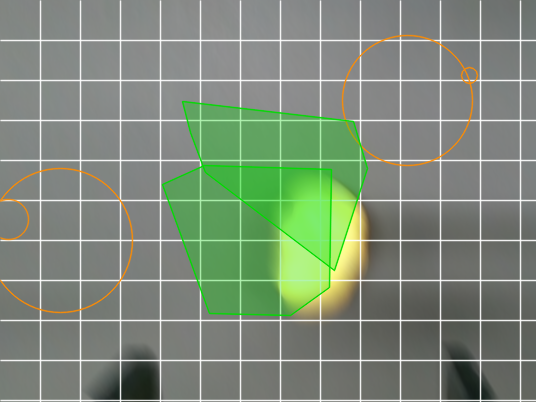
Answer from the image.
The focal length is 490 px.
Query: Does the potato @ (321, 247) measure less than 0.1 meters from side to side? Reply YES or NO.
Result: YES.
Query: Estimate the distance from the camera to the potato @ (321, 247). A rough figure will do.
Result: 0.34 meters.
